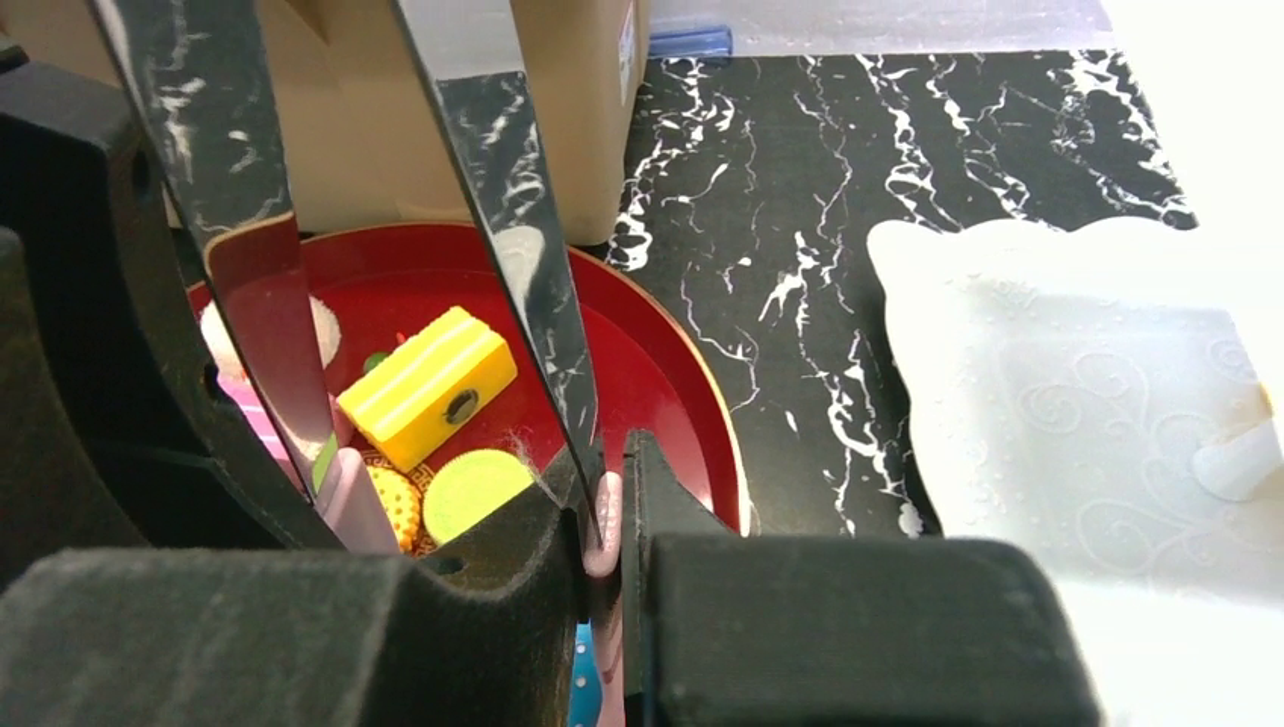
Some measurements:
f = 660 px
Q: real length of the yellow cake slice @ (447, 370) (centimeters)? Leave out the unit.
A: 6.5
Q: Width of the yellow cake slice @ (447, 370) please. In centimeters, please. Leave out the unit.
A: 4.1
Q: Compare the tan toolbox with the yellow cake slice @ (447, 370): which one is closer to the camera?
A: yellow cake slice
